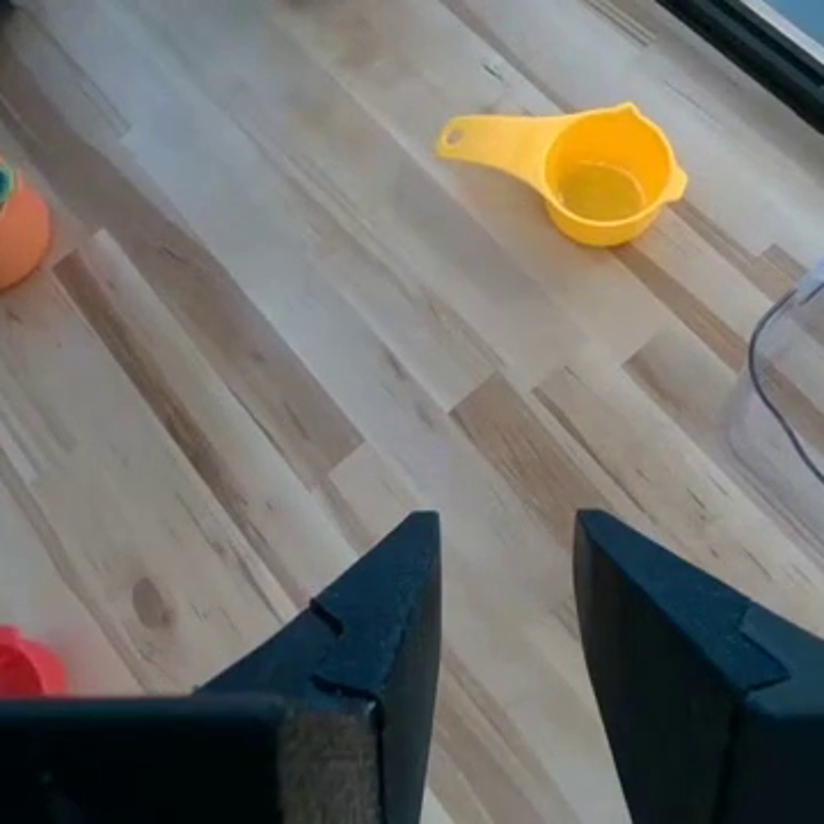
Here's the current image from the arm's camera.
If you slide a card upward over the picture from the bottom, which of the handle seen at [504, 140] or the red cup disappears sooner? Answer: the red cup
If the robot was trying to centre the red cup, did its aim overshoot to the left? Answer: no
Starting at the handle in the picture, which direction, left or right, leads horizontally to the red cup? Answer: left
